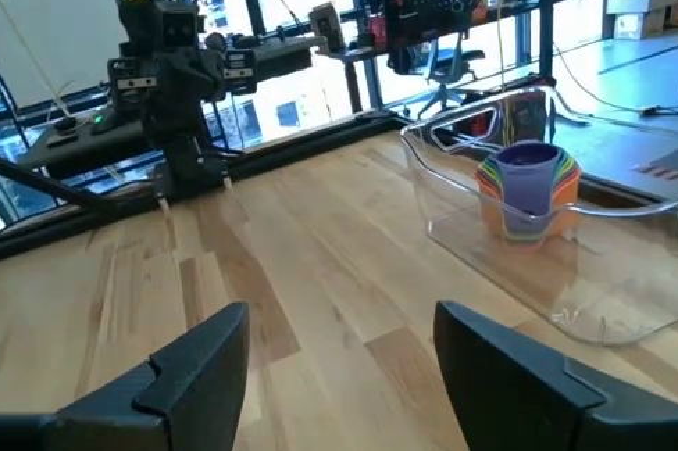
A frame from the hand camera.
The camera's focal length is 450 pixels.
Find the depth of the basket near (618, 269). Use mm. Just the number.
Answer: 355
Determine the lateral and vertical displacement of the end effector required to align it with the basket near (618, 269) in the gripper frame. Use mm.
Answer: right by 240 / down by 89
